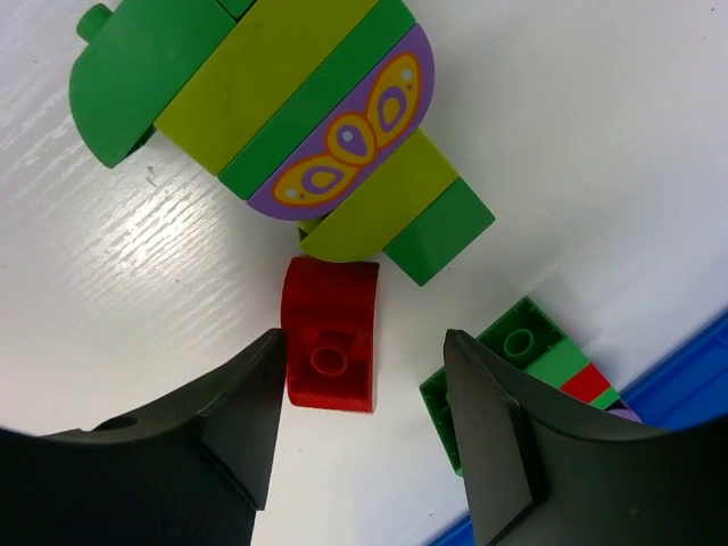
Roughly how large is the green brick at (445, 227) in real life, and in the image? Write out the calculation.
True size ~ 3.1 cm
Opposite edges: (402, 268), (478, 198)
Size in the image = sqrt((478 - 402)**2 + (268 - 198)**2) = 103 px
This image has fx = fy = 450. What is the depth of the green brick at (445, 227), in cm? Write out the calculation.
Distance from the camera = focal length * true size / size in the image = 450 * 3.1 / 103 = 13.5 cm
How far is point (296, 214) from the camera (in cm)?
12.4
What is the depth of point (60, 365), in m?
0.16
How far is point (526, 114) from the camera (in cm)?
15.5
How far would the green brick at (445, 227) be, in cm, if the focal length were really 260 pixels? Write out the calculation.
Distance from the camera = focal length * true size / size in the image = 260 * 3.1 / 103 = 7.8 cm
